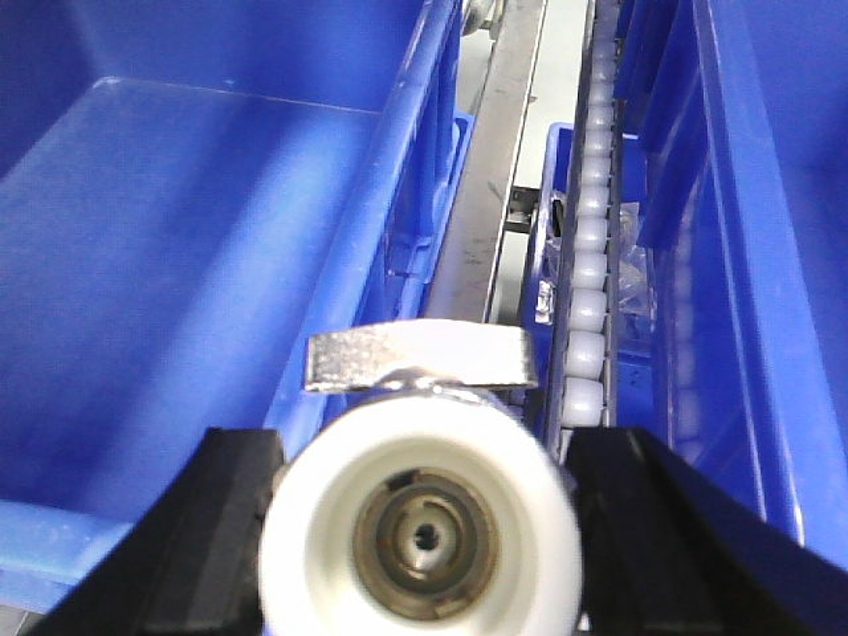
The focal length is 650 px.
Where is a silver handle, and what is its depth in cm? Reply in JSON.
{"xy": [418, 362], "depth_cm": 12.1}
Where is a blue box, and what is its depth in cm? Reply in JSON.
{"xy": [174, 253], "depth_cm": 45.9}
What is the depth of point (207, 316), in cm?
43.6
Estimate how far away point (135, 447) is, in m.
0.39
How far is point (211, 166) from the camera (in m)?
0.52
